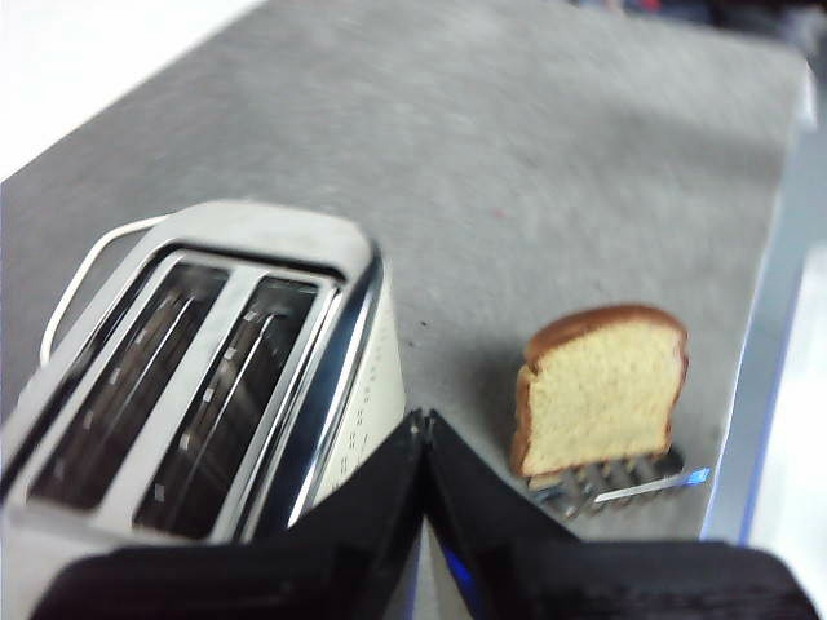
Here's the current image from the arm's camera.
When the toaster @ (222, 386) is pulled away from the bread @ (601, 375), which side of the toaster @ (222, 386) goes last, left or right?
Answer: Right
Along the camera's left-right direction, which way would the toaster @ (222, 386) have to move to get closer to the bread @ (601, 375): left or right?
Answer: Right
